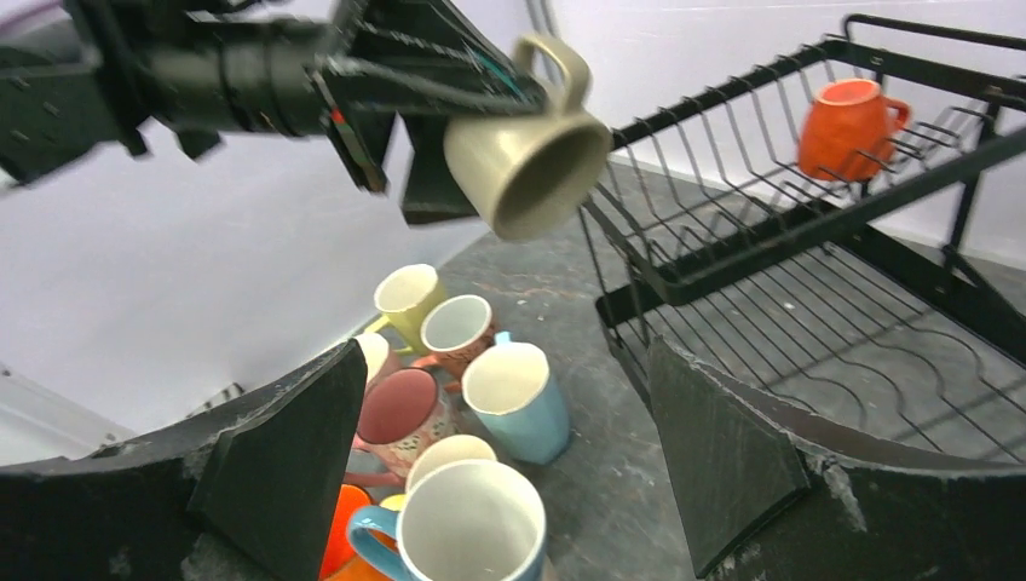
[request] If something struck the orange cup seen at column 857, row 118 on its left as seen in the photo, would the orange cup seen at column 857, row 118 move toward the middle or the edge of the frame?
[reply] The edge
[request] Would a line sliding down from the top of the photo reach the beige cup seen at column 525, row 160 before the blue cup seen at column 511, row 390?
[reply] Yes
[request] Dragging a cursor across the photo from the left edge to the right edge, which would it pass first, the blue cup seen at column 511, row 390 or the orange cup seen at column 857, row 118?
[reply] The blue cup
